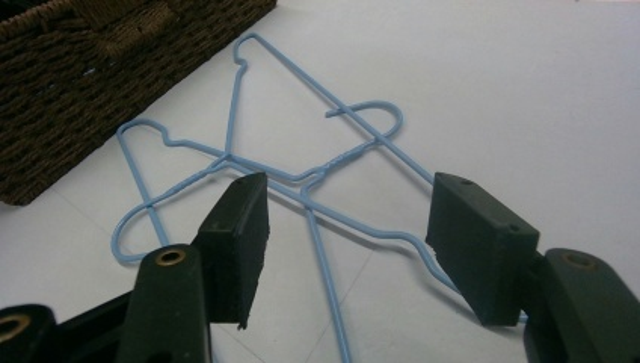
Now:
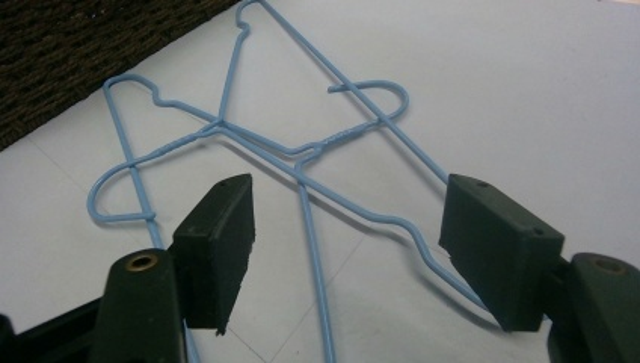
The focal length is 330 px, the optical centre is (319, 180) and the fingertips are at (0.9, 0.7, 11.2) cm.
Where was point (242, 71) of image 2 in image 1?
[243, 106]
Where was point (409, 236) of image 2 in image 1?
[414, 248]
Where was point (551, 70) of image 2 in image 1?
[537, 74]
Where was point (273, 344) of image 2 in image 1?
out of view
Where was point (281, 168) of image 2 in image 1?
[288, 195]
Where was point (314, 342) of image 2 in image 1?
[333, 358]
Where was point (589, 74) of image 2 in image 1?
[574, 74]
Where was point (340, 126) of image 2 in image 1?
[339, 149]
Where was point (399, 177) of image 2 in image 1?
[399, 193]
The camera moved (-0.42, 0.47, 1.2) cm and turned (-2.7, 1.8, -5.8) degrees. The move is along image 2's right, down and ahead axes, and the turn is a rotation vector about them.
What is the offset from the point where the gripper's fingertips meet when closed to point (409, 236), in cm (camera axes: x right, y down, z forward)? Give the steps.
In image 1: (414, 248)
Lens distortion: small, but the parallax is too slight for a reliable depth
Depth by eye ≈ 17.7 cm
Right of the camera = (x − centre x) × depth / focal length = (409 − 319) × 17.7 / 330 = 4.8 cm
Down from the camera = (y − centre y) × depth / focal length = (236 − 180) × 17.7 / 330 = 3.0 cm
From the fingertips = (right, down, depth) − fingertips = (4.8, 3.0, 17.7) − (0.9, 0.7, 11.2) = (3.9, 2.3, 6.5) cm
If I closed now, would that point be between the fingertips? no
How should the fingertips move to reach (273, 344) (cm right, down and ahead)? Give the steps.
In image 1: out of view, so can't triangulate
Depth by eye ≈ 15.3 cm
Right of the camera = (x − centre x) × depth / focal length = (273 − 319) × 15.3 / 330 = -2.1 cm
Down from the camera = (y − centre y) × depth / focal length = (344 − 180) × 15.3 / 330 = 7.6 cm
From the fingertips = (right, down, depth) − fingertips = (-2.1, 7.6, 15.3) − (0.9, 0.7, 11.2) = (-3.0, 6.9, 4.1) cm
If I closed now, would that point be between the fingertips? no
